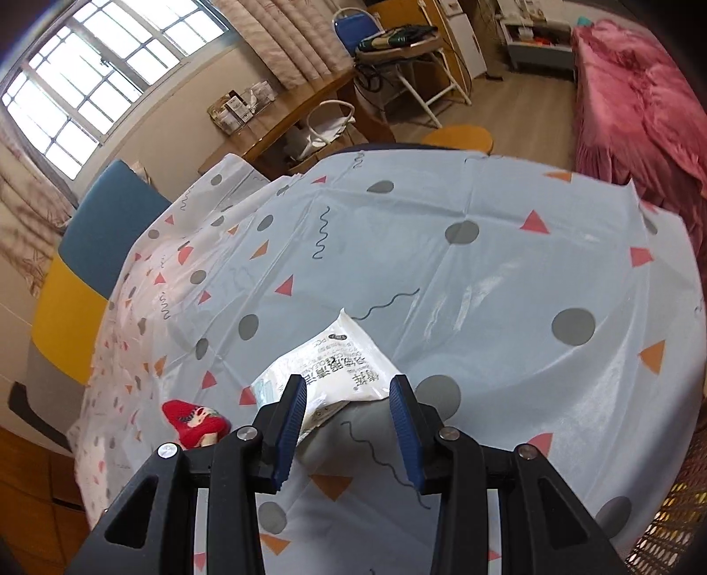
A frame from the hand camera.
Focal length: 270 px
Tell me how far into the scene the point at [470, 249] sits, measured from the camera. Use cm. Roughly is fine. 20 cm.
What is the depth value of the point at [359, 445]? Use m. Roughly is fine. 0.18 m.
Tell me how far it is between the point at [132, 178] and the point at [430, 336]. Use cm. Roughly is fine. 97 cm.
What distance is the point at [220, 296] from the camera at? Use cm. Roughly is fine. 35 cm.
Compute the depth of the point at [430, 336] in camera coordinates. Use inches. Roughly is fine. 7 in.
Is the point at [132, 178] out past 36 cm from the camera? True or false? True.
